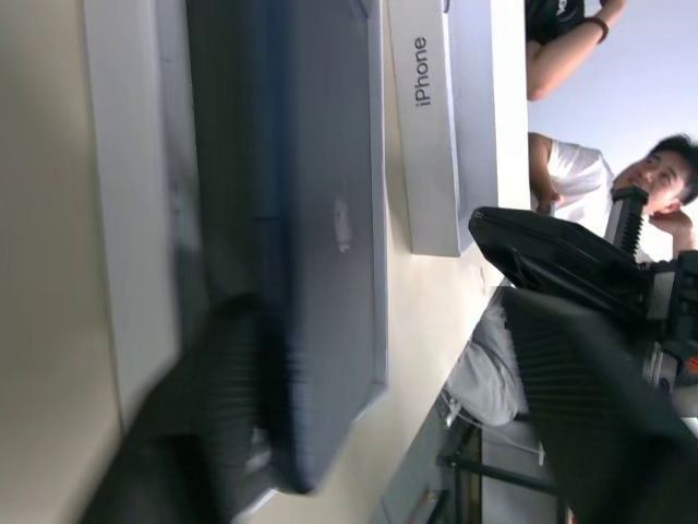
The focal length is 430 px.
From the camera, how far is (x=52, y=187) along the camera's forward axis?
0.249 ft

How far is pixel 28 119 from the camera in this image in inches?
2.84

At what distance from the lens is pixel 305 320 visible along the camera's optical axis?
89mm

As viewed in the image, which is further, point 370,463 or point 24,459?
point 370,463

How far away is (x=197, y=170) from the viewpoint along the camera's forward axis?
9.3cm

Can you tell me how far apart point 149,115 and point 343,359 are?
0.07 metres

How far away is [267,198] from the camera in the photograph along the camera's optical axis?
0.08 m

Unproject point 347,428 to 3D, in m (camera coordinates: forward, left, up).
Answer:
(0.124, 0.000, -0.048)

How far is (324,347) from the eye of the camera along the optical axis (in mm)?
98

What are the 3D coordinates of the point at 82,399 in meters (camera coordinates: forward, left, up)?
(0.083, 0.052, -0.026)

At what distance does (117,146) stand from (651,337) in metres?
0.18

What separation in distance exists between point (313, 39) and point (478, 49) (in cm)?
18.6

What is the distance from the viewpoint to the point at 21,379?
7.4 cm

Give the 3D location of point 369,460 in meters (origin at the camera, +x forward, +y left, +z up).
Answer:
(0.197, -0.010, -0.090)

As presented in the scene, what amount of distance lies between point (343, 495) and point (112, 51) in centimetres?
17.3

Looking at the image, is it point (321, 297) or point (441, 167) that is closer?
point (321, 297)

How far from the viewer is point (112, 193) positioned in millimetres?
85

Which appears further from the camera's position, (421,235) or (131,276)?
(421,235)

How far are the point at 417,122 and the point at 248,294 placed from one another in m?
0.15

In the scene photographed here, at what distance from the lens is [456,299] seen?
0.968 feet
